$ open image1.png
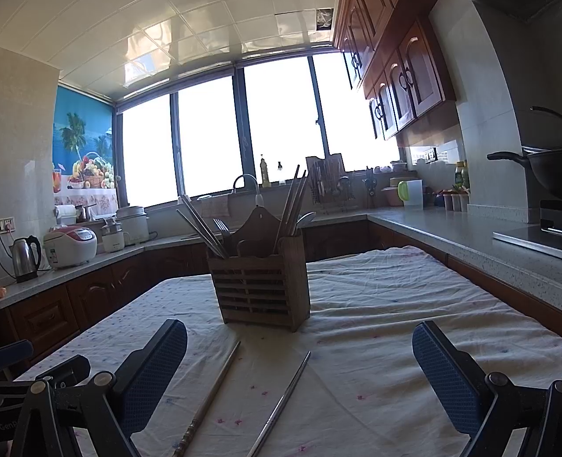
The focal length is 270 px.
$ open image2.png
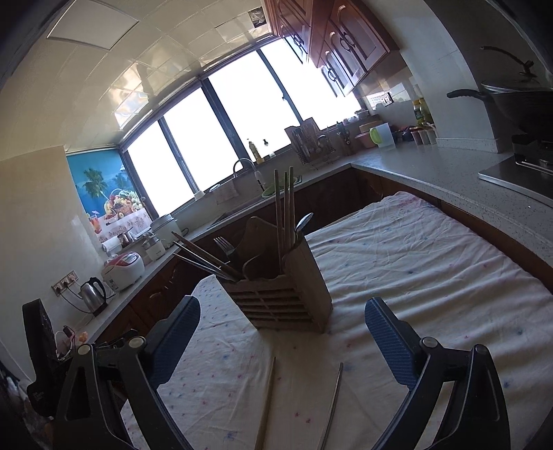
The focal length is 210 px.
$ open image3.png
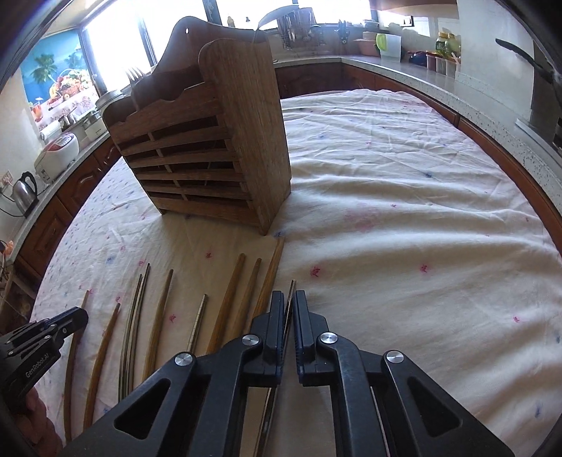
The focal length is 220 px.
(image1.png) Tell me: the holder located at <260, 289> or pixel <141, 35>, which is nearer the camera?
The holder located at <260, 289>.

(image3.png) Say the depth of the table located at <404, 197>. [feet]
Around 0.5 ft.

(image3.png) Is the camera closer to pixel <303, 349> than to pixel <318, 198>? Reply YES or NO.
YES.

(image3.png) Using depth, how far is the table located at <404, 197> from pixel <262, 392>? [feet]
Around 0.6 ft.

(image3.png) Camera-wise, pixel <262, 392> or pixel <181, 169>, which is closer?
Pixel <262, 392>.

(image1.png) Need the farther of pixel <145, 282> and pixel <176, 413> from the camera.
Pixel <145, 282>.

